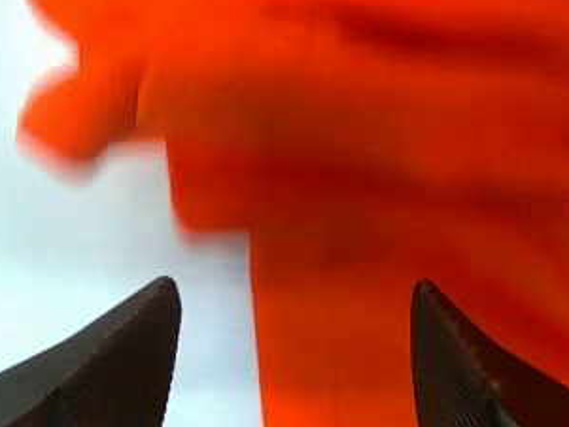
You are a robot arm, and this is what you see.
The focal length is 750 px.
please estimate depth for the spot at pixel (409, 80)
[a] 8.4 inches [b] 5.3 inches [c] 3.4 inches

[b]

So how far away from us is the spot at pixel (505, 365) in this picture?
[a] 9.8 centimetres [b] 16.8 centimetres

[a]

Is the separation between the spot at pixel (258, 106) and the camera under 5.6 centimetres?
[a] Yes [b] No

[b]

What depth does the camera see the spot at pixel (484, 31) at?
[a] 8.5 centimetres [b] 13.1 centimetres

[b]

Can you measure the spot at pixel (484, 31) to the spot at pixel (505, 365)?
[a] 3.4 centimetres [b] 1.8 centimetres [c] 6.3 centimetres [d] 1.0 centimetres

[c]

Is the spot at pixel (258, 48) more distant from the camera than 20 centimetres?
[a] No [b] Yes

[a]

